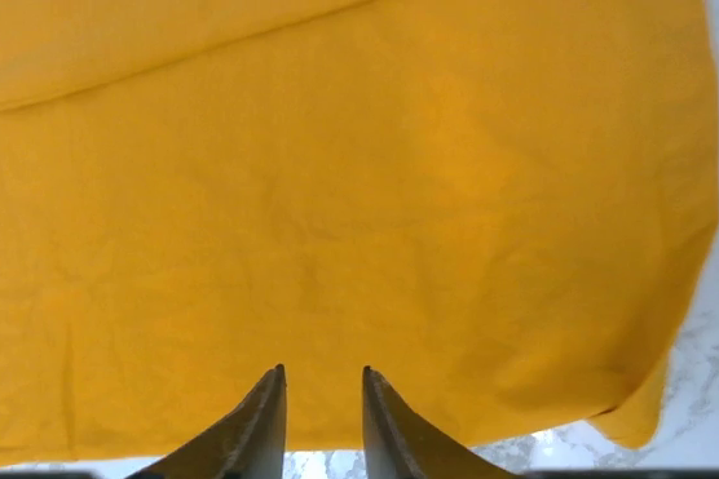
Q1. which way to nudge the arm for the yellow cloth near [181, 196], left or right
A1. Left.

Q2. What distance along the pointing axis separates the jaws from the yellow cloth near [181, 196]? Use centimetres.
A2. Approx. 13.6 centimetres.

